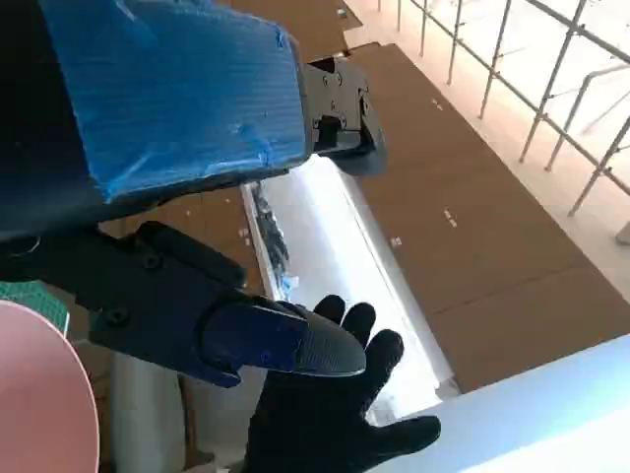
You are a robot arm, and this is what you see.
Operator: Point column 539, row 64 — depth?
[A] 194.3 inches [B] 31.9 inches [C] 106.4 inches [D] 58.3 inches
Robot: C
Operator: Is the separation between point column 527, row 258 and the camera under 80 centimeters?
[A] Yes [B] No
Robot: B
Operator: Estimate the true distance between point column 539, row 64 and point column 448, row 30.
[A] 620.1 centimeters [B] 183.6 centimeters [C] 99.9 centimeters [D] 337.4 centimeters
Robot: C
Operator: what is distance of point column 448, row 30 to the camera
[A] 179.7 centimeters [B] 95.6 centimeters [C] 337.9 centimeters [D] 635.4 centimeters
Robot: C
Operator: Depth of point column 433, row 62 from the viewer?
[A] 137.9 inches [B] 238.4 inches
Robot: A
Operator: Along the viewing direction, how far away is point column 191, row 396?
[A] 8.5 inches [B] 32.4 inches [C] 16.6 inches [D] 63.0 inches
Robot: D
